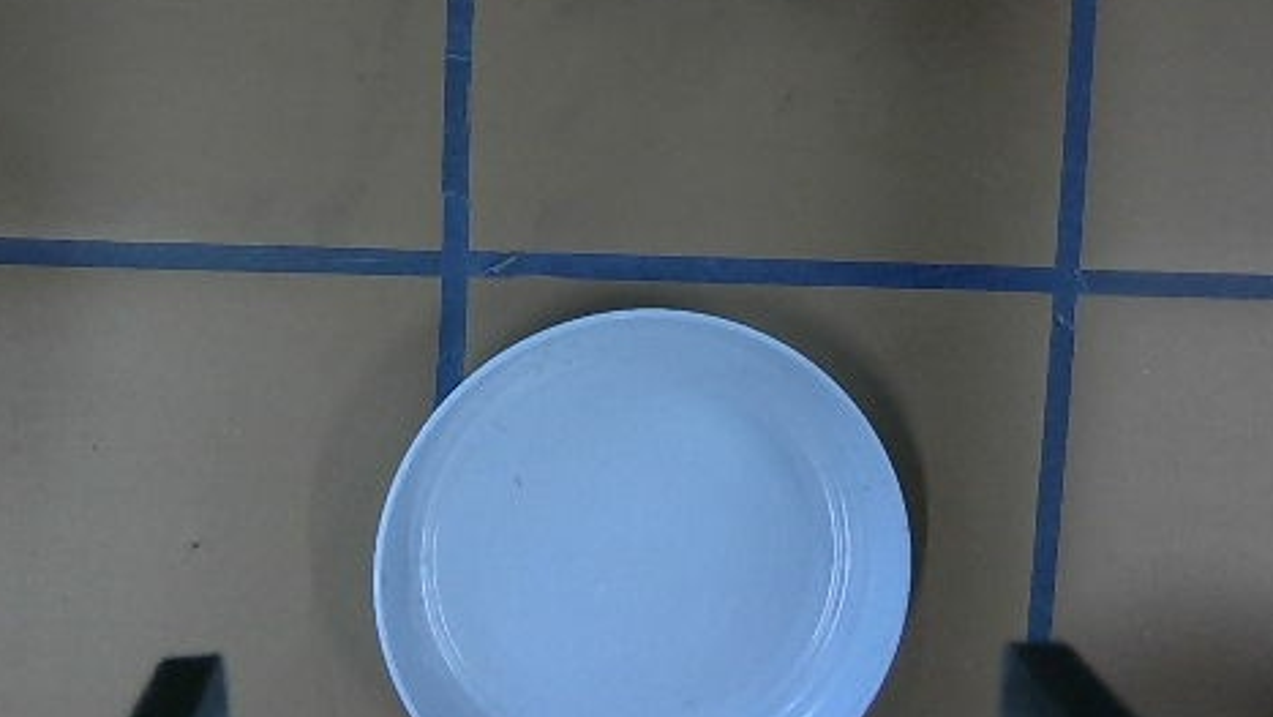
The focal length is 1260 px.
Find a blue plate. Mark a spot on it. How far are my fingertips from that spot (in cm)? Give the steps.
Where the fingertips would meet: pixel (608, 686), depth ≈ 16.0 cm
Blue plate: pixel (644, 560), depth ≈ 49.2 cm
Ahead = object depth − fingertip depth = 49.2 − 16.0 = 33.2 cm
Right of the fingertips ≈ 3.6 cm
Down from the fingertips ≈ 7.6 cm
Distance = √(ahead² + right² + down²) = √(33.2² + 3.6² + 7.6²) = 34.2 cm
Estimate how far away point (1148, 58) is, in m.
0.494
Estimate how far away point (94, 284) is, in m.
0.471
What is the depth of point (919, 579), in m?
0.504
